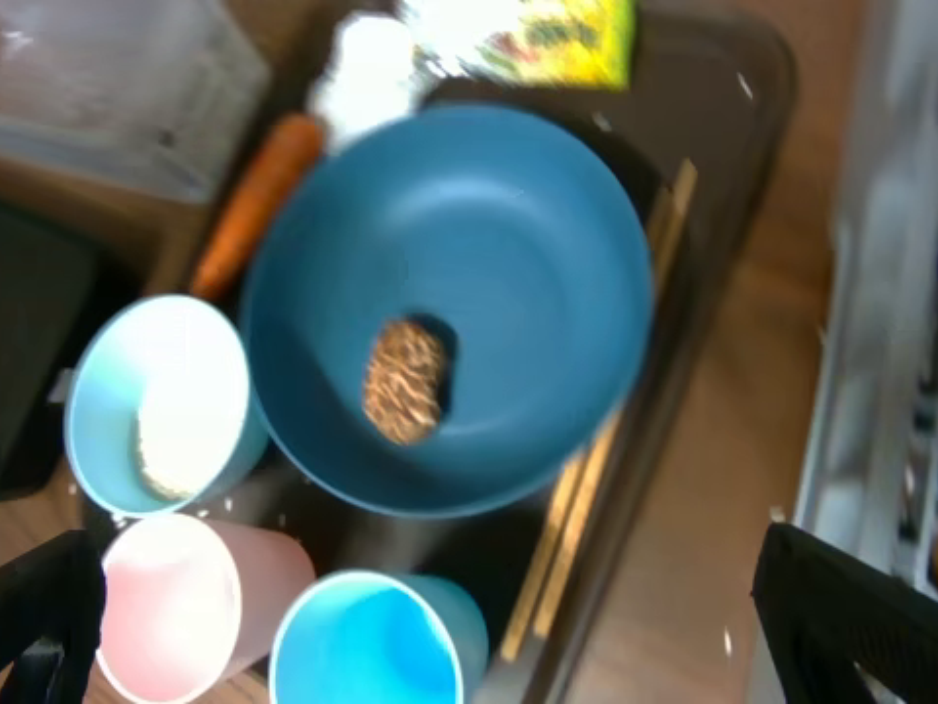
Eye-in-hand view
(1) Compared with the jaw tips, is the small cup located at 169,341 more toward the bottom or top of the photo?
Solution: The small cup located at 169,341 is closer to the top edge than the jaw tips.
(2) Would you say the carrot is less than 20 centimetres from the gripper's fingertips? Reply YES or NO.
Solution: NO
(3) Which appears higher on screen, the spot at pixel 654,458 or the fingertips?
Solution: In the photo, the spot at pixel 654,458 appears higher than the fingertips.
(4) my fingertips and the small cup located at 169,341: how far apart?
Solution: The small cup located at 169,341 is 31.3 centimetres away.
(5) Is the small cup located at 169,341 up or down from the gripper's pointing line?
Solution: Shift down.
